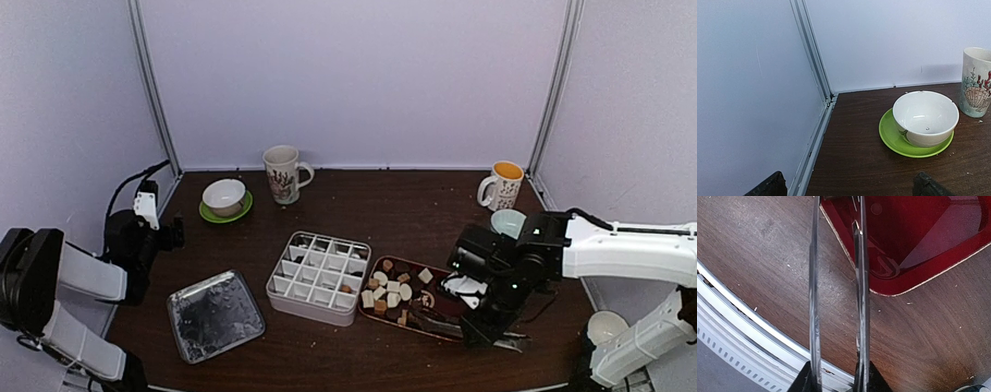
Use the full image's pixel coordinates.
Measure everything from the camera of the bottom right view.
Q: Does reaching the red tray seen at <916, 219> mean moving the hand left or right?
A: Right.
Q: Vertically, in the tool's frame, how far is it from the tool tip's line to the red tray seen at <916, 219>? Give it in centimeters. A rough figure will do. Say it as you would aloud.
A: Up: eight centimetres.
